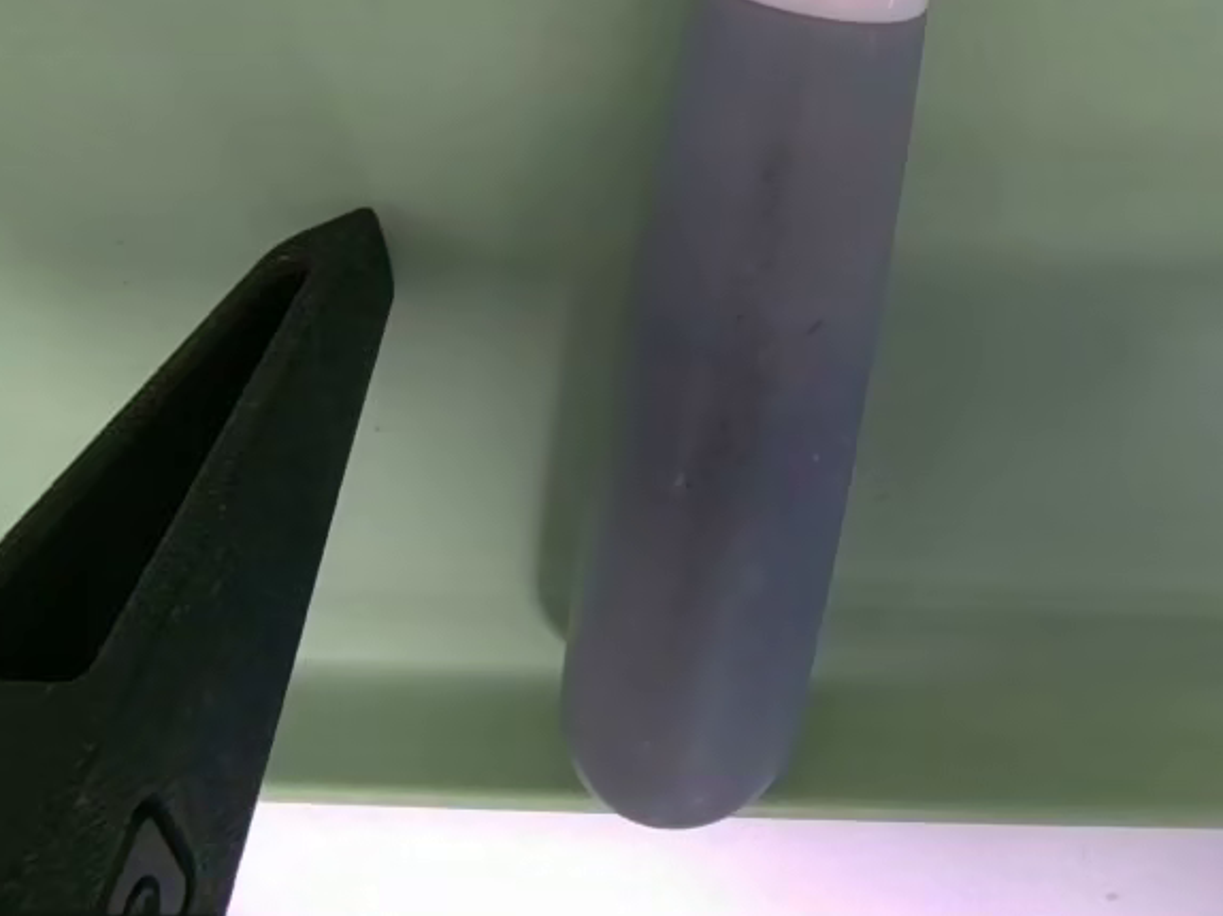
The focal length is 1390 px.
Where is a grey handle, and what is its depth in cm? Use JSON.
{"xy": [763, 258], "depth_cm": 10.6}
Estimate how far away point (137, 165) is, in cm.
11.9
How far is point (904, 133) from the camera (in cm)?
10.6
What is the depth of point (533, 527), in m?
0.141
